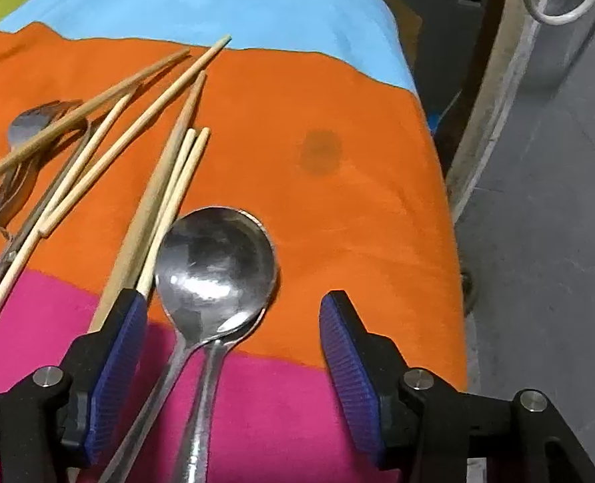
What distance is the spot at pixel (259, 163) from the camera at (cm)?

It's roughly 19.0 centimeters from the lens.

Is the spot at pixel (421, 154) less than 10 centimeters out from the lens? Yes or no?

no

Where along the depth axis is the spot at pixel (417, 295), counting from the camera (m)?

It's about 0.157 meters away.

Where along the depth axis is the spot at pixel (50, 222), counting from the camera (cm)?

Maybe 14.9 centimeters.

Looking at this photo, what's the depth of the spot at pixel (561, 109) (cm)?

67.5 centimeters or so.

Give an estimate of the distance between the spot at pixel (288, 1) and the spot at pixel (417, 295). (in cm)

About 26.9 centimeters apart.

